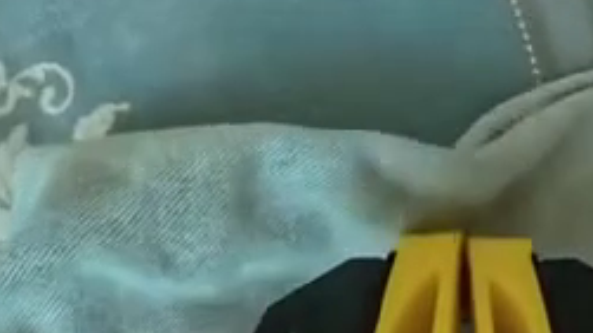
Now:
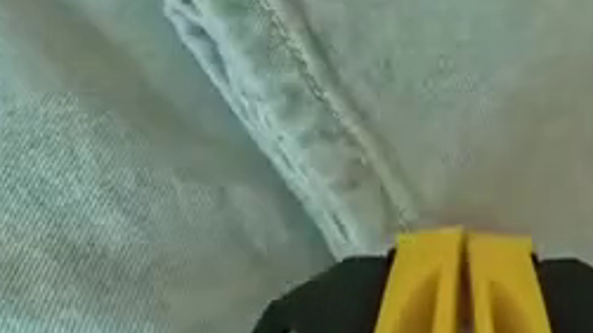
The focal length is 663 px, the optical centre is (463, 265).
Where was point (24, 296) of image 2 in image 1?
out of view
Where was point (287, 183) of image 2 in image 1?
out of view
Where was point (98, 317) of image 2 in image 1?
out of view
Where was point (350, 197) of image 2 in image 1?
out of view
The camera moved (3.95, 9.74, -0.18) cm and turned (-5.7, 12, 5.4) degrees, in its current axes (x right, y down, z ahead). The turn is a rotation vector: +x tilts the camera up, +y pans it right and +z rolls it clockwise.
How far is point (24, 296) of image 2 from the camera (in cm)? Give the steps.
In image 1: out of view, so can't triangulate
Depth ~ 11.8 cm
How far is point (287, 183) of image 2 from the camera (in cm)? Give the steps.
In image 1: out of view, so can't triangulate
Depth ~ 15.7 cm
